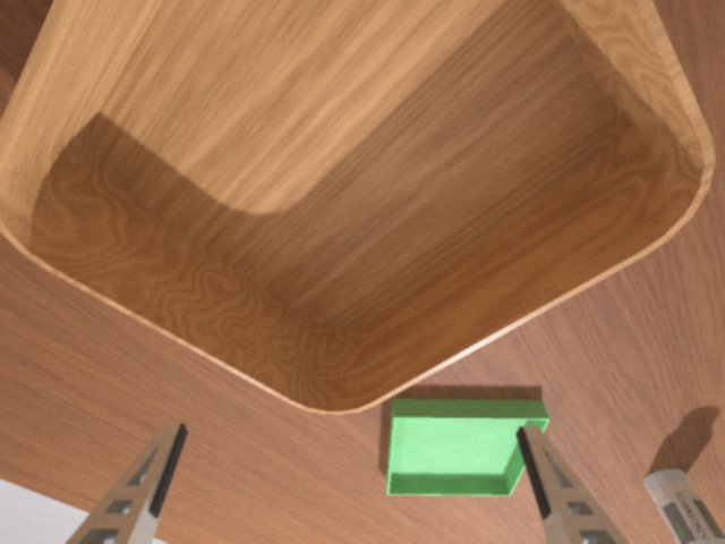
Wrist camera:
For this image, determine the depth of the tray at (458, 445). In centimeters, please. -> 43.4
camera distance: the bottle at (683, 508) less than the point at (121, 268)? True or false? -> false
distance from camera to the point at (214, 141) (centimeters)? -> 23.0
What is the true 3D distance from the bin at (347, 172) to the point at (374, 124) (centimeters)? -> 3.4
Estimate depth: the bin at (347, 172). In centimeters, please. -> 24.1
How far back from the point at (374, 124) is the point at (86, 509) along the optical axis (centimeters)? -> 33.1
Would you say the point at (722, 155) or the point at (76, 51) is farther from the camera? -> point at (722, 155)
